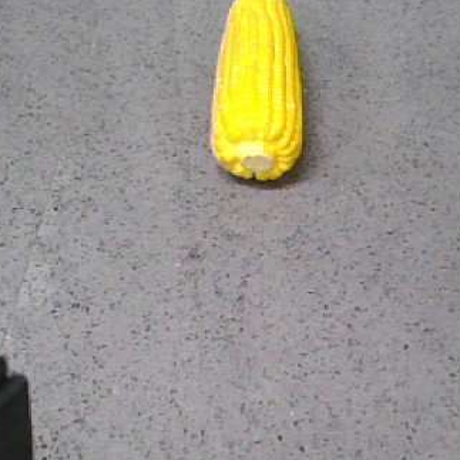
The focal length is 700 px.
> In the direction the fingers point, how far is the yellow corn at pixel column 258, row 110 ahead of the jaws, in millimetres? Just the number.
273
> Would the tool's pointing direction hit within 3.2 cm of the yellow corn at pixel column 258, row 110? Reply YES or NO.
YES
